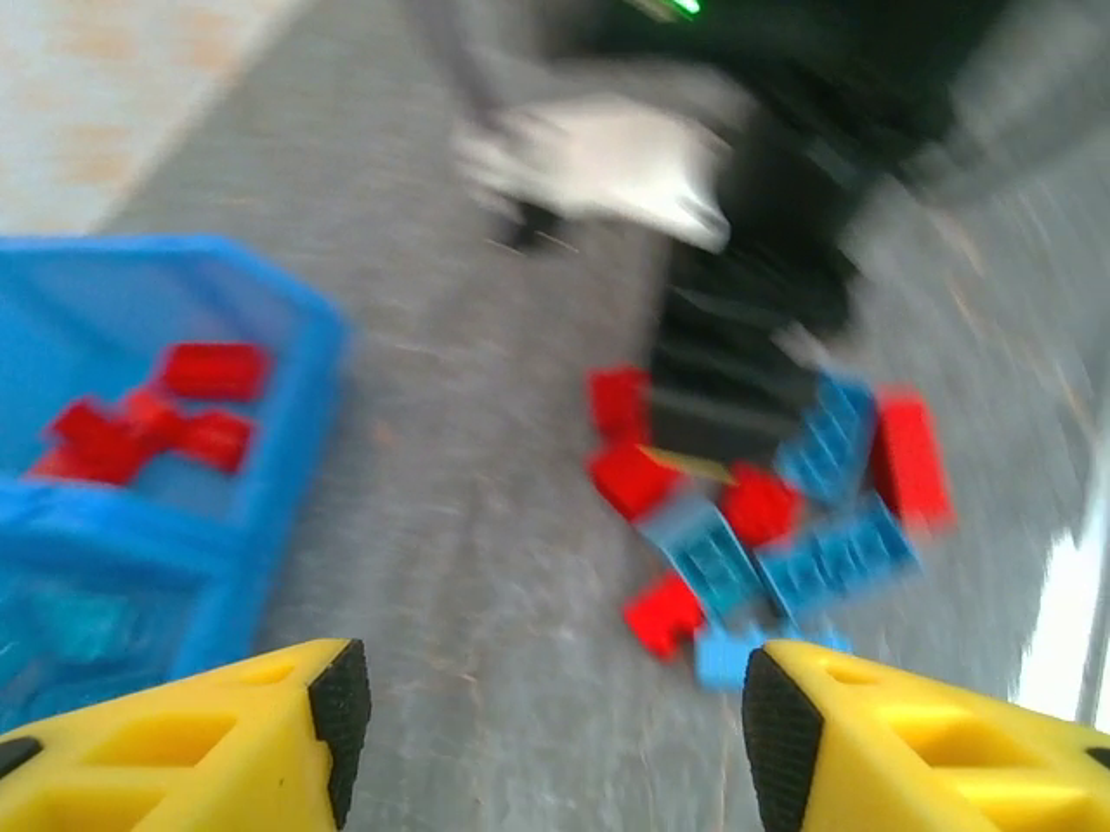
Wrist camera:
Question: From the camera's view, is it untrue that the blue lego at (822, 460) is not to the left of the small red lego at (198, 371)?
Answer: no

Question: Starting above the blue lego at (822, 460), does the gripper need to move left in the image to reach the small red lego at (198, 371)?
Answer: yes

